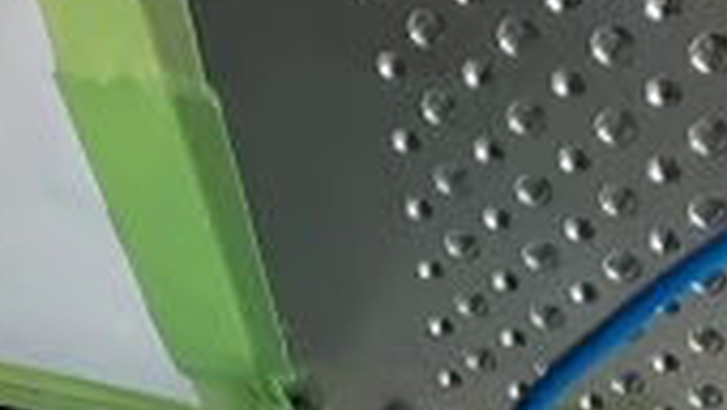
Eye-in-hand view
i need the depth for pixel 536,237
Tell me briefly. The camera is 303 mm from pixel 536,237.
Give the depth of pixel 421,373 relative to the camera. Tell me briefly. About 352 mm from the camera.
Say how far pixel 134,318 is from pixel 57,215. Tell me briefly. Roughly 40 mm.
